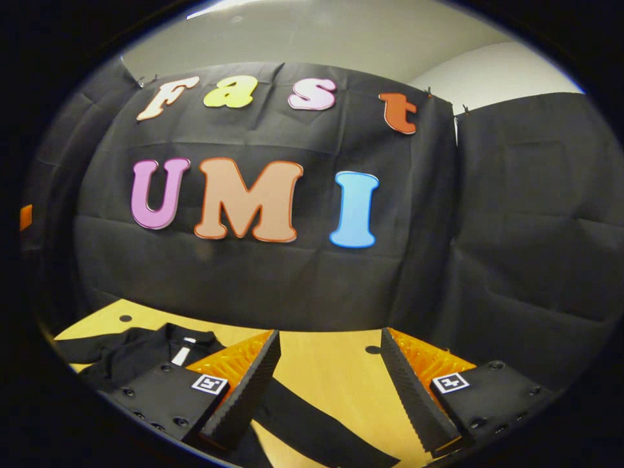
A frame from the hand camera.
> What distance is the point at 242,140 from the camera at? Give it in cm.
72.5
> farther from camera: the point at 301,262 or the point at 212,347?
point at 301,262
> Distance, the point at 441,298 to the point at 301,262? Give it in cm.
65.5
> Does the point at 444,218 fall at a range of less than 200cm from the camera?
yes
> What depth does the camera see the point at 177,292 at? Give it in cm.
69.5
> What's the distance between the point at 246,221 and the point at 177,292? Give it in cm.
43.0
